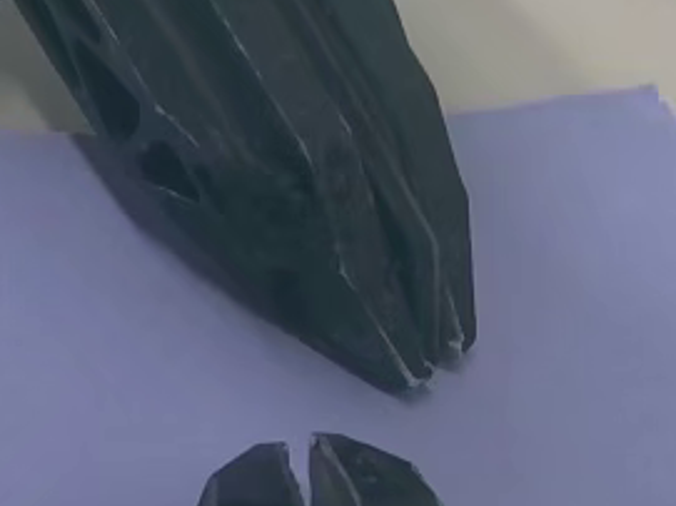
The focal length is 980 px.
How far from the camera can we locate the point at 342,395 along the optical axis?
109mm

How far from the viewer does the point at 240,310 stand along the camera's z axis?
0.11m

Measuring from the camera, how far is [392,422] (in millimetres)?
108

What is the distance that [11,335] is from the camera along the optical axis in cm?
10.4

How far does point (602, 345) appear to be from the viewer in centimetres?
12.0

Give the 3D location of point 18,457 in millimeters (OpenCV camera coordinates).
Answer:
(-32, 20, 94)

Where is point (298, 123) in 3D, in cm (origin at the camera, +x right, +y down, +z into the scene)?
(-0.4, -1.3, 10.0)

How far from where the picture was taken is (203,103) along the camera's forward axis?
4.00 inches

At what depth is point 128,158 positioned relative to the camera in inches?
4.17

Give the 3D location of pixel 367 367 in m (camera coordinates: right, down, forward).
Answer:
(0.003, 0.013, 0.109)

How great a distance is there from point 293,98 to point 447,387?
0.04 meters

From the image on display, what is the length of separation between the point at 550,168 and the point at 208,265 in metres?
0.05

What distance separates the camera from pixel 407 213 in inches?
4.15

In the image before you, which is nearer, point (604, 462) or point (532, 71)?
point (604, 462)

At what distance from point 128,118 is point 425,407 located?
46 mm

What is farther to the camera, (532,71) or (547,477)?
(532,71)

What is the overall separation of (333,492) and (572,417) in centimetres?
4.3

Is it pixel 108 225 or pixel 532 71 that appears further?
pixel 532 71

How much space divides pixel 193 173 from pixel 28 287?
24 millimetres

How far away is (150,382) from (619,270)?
0.203 feet

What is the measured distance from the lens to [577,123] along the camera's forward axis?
0.497ft
